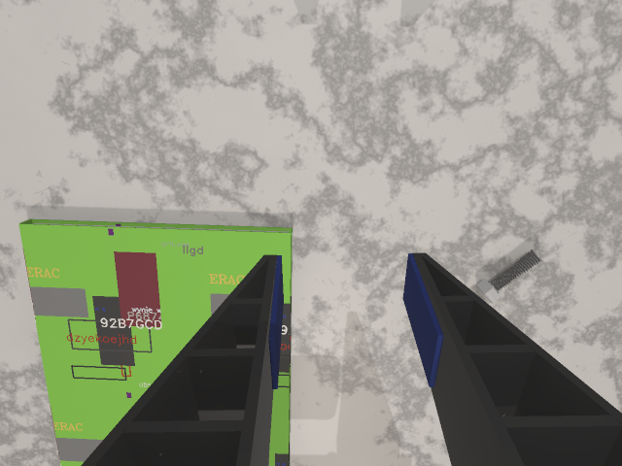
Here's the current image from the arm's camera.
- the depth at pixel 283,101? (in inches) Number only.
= 8.7
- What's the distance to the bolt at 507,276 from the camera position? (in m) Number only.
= 0.235
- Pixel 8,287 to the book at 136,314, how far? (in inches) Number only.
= 3.1
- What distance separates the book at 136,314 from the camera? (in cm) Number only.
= 24.7
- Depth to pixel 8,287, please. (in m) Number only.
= 0.257
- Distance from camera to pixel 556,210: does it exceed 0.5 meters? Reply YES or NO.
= NO.
